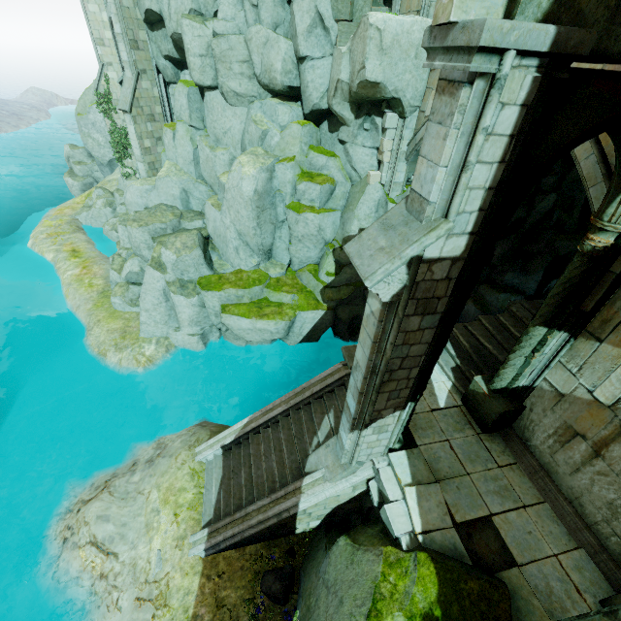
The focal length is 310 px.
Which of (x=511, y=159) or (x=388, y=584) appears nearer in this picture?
(x=511, y=159)

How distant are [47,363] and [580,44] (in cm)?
2053

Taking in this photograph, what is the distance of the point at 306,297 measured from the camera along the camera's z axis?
15.3 meters

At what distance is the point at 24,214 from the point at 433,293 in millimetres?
45478

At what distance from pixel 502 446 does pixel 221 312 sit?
39.0 ft

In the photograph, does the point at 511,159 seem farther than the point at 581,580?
No

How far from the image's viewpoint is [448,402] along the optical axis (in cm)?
822

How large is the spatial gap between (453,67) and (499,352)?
8.17 metres

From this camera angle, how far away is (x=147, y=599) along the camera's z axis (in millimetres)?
8117

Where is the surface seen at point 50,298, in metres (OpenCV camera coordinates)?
(-16.33, -0.76, 19.53)

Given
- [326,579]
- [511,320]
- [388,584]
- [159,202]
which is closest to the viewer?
[388,584]

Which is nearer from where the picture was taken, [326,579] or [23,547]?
[326,579]

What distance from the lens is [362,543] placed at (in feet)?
20.6

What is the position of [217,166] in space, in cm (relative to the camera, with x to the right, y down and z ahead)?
(-505, -785, 1691)

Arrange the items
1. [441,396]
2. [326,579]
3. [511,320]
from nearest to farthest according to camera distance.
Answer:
1. [326,579]
2. [441,396]
3. [511,320]

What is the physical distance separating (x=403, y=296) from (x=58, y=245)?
27.1 m

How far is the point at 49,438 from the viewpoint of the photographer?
12.3 m

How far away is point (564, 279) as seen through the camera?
544 cm

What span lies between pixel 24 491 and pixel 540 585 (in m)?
15.1

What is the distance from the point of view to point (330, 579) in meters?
6.42

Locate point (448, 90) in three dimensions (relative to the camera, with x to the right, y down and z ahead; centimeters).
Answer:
(133, -211, 298)

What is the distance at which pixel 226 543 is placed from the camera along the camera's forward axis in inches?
317

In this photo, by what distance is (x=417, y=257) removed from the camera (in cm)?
366
